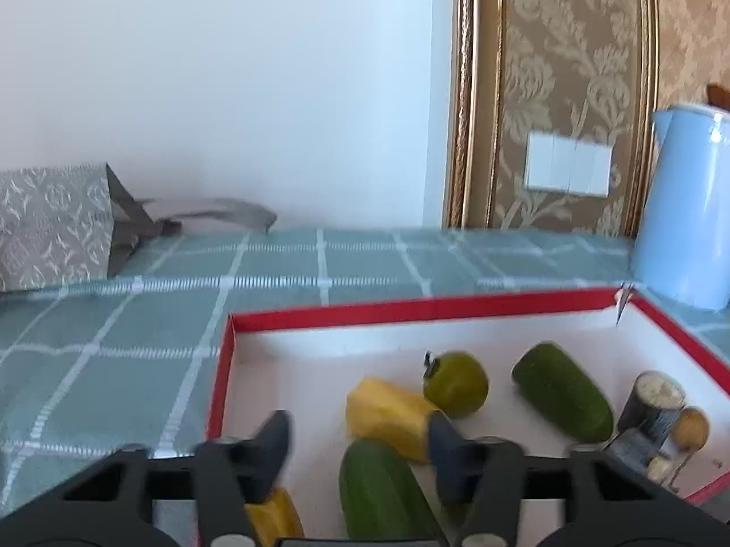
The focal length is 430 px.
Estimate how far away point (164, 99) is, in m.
0.569
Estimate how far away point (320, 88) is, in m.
0.602
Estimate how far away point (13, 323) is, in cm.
30.1
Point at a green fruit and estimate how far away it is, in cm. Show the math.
Pixel: (454, 387)
Endpoints: (456, 352), (456, 417)
Span in the image = 417 − 352 = 65 px
Physical span ≈ 3.5 cm
Depth = focal length × physical span / span in the image = 430 × 3.5 / 65 = 23.2 cm
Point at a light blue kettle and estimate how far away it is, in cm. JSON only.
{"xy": [693, 250], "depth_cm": 37.4}
